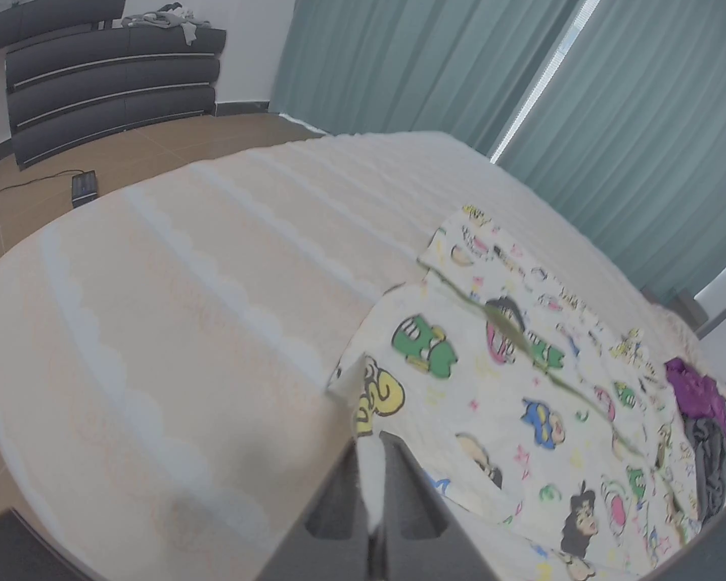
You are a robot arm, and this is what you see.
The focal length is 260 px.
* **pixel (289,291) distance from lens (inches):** 7
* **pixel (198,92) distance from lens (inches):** 47
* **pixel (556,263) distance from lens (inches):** 18
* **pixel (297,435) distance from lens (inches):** 4
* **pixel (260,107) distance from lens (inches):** 68
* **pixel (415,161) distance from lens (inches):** 20
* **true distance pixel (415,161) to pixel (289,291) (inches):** 18
